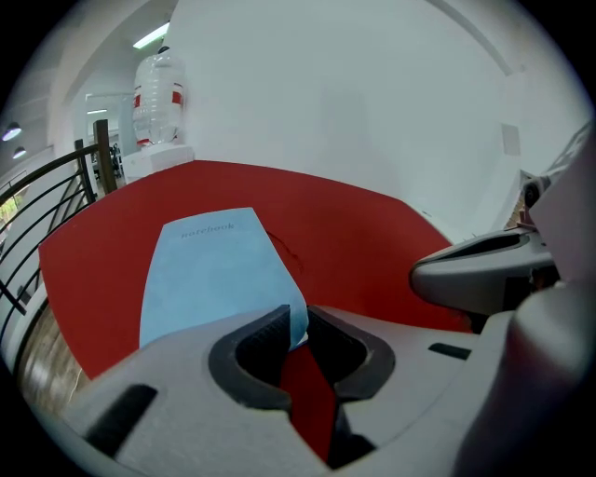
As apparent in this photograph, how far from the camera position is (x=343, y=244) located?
0.776 ft

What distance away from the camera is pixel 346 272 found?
0.186m

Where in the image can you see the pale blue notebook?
(219, 280)

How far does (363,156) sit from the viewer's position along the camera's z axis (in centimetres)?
57.6

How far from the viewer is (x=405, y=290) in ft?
0.572

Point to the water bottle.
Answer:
(159, 98)

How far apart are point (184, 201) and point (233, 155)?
1.663 feet

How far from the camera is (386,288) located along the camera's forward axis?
173 mm

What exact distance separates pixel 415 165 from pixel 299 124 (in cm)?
61.8

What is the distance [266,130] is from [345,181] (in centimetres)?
44.6

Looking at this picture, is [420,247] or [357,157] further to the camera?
[357,157]

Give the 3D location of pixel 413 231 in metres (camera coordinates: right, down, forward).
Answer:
(0.350, -0.018, 0.360)

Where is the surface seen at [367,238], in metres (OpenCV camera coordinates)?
(0.140, 0.003, 0.268)

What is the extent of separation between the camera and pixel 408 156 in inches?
21.15

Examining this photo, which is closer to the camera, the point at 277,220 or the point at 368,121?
the point at 277,220

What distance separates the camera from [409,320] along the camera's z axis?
0.135 metres

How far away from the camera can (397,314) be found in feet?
0.463

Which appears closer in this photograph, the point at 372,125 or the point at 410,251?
the point at 410,251

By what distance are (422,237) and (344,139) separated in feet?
1.692
